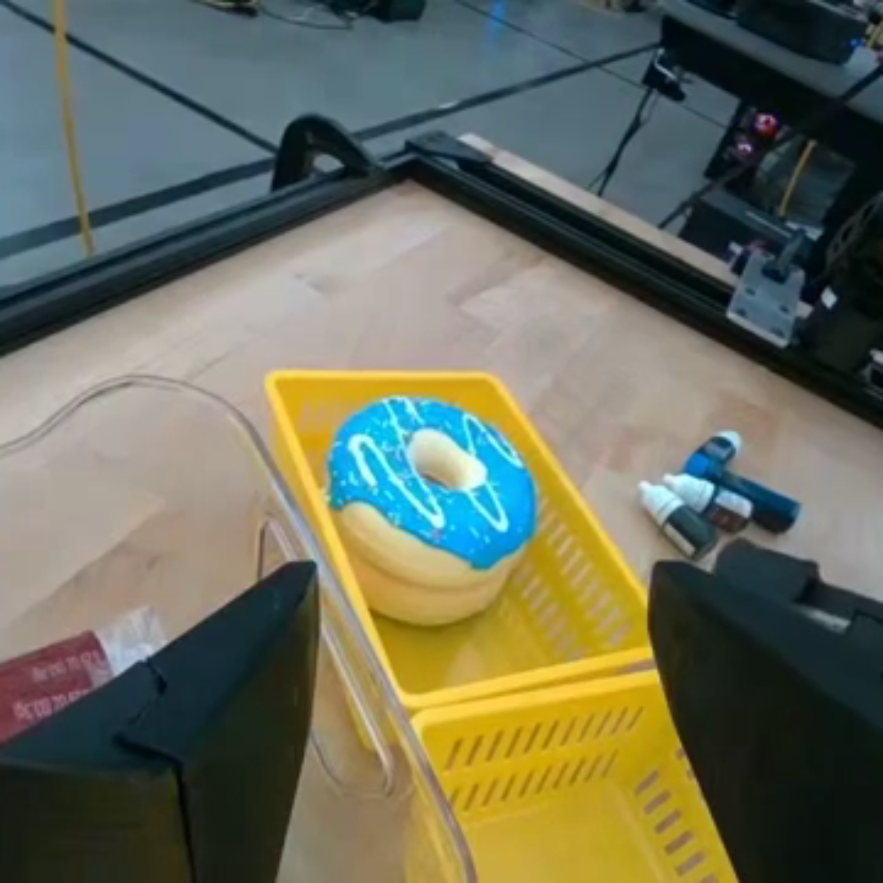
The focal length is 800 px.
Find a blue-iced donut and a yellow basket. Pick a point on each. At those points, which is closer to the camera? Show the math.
Blue-iced donut: at (432, 499), depth ≈ 28.4 cm
Yellow basket: at (562, 629), depth ≈ 31.3 cm
Comparison: 28.4 < 31.3
Closer: blue-iced donut
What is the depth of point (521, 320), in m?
0.54
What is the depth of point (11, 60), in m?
2.74
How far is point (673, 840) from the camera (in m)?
0.26
